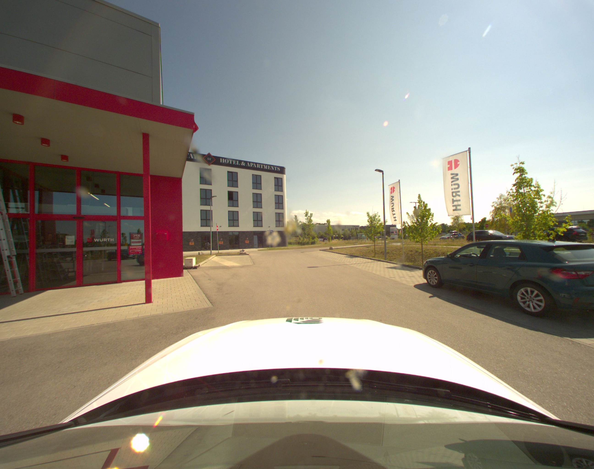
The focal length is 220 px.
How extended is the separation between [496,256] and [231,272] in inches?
367

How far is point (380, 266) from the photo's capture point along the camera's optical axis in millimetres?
11640

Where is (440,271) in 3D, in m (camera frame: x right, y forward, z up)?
(4.01, 6.41, -1.08)

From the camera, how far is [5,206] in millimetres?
7458

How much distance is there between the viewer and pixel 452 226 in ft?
156

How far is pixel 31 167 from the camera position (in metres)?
7.31

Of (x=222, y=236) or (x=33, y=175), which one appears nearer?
(x=33, y=175)

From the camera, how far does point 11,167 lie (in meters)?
7.33

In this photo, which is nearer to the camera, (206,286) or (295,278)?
(206,286)

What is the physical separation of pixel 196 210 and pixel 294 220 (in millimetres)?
22211

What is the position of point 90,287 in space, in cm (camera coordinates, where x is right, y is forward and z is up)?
(-698, 738, -178)

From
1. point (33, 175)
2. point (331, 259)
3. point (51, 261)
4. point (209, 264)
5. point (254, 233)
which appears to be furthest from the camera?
point (254, 233)

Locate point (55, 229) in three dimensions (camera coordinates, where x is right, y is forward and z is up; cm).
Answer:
(-809, 731, 11)

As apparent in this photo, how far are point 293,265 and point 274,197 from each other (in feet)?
93.2

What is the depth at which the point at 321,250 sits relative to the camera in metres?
27.0

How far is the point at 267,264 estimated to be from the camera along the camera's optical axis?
43.7 feet

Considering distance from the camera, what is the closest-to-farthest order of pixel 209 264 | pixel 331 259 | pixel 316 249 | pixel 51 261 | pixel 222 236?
pixel 51 261
pixel 209 264
pixel 331 259
pixel 316 249
pixel 222 236

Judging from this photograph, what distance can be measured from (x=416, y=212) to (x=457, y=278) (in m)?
11.6

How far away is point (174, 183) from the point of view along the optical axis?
29.5 ft

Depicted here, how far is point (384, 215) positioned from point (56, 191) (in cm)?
1770

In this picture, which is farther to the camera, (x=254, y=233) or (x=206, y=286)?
(x=254, y=233)

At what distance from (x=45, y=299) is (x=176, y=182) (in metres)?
5.23

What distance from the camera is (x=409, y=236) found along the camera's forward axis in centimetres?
1717
